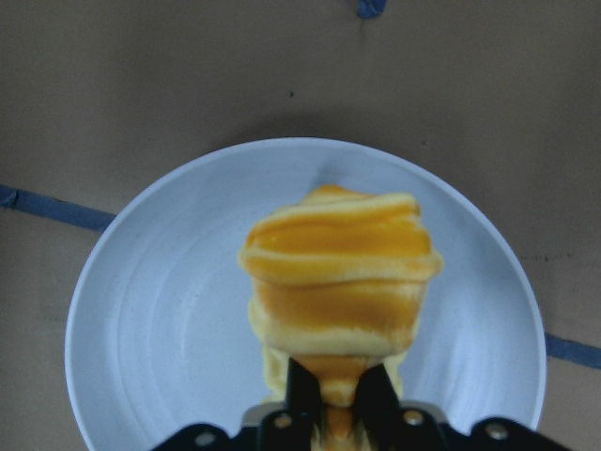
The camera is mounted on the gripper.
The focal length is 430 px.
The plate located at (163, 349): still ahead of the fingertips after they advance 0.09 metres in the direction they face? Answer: Nope.
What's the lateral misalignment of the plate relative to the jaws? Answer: Left: 0.078 metres.
